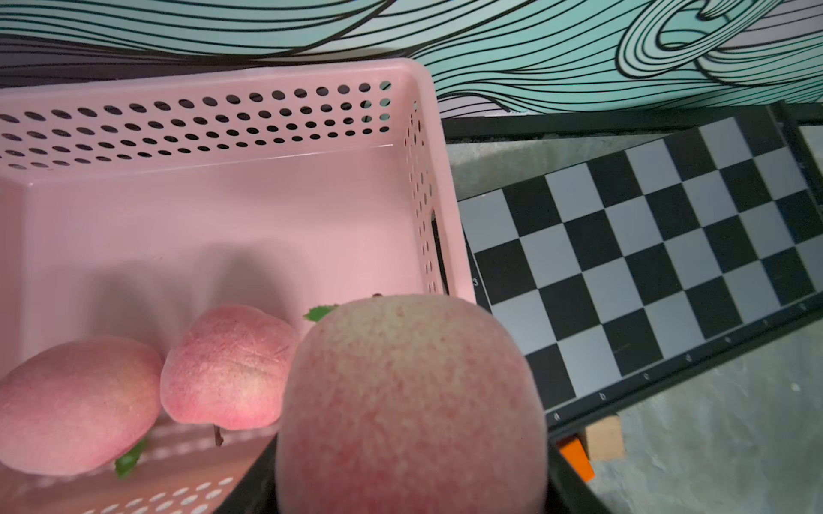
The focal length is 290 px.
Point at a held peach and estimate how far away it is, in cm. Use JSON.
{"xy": [410, 400], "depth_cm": 6.0}
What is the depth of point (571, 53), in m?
0.24
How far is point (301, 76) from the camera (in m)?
0.19
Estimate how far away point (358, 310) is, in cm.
7.2
